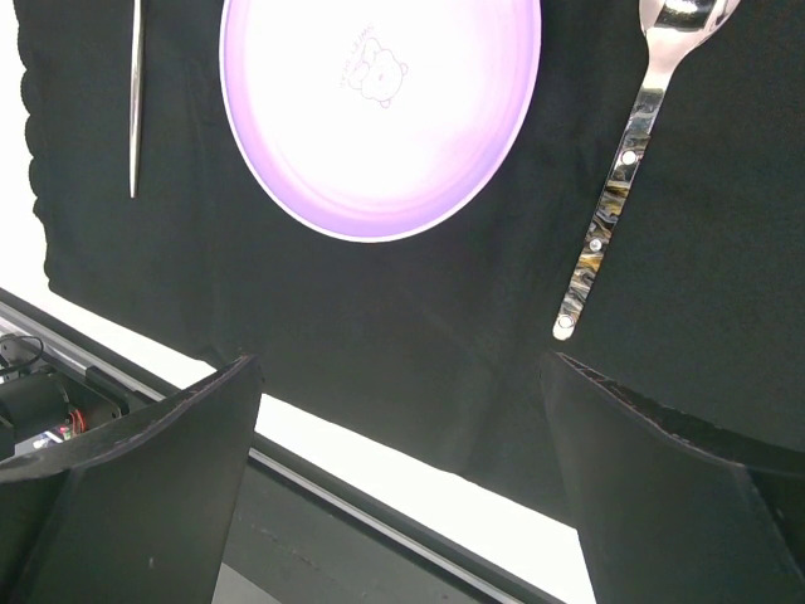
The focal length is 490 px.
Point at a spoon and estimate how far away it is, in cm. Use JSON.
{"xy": [674, 25], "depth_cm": 22.1}
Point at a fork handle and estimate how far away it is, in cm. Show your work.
Position in the image: (652, 91)
Edge pixels: (561, 339), (660, 72)
Apparent size = sqrt((660 - 561)^2 + (339 - 72)^2) = 285 px
Real size: about 14.3 cm
Distance from the camera = focal length * real size / apparent size = 490 * 14.3 / 285 = 24.6 cm
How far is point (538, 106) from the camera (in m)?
0.26
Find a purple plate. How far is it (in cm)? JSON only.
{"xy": [375, 112], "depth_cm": 29.6}
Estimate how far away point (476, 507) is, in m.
0.35
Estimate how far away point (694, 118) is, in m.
0.23
